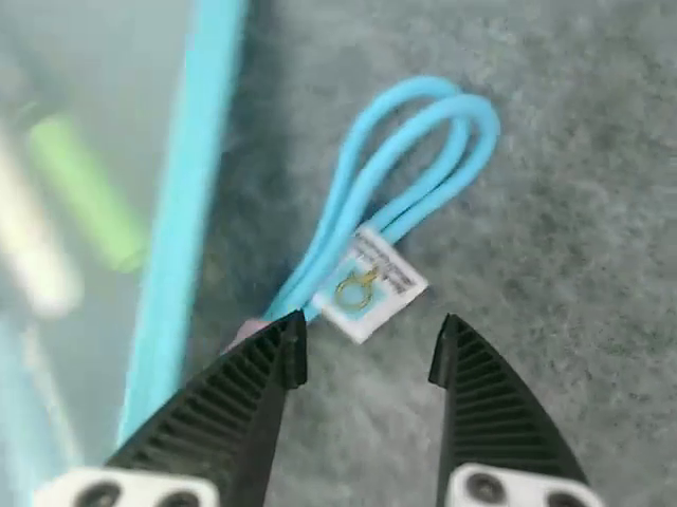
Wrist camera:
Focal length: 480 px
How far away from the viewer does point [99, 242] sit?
16.4 cm
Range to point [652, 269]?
17.2 cm
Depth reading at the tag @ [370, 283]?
15.7 cm
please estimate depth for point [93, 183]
16.5 cm
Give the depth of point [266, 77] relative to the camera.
16.5 cm
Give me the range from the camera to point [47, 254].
16.3 cm
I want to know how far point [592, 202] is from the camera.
17.3 cm
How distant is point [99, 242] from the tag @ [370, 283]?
9.3 cm
